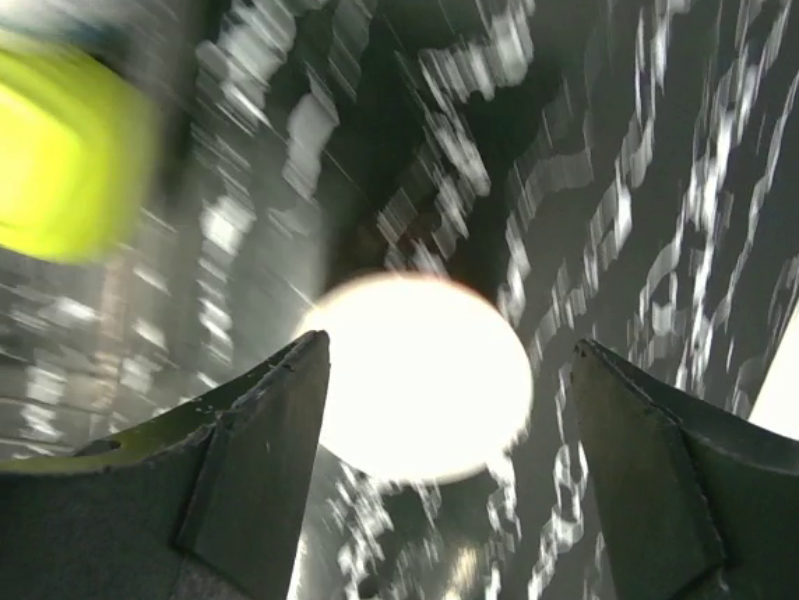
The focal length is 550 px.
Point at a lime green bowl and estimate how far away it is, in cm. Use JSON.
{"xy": [76, 125], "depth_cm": 23.1}
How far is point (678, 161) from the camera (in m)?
0.337
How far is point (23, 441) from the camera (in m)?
0.326
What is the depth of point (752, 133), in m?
0.339
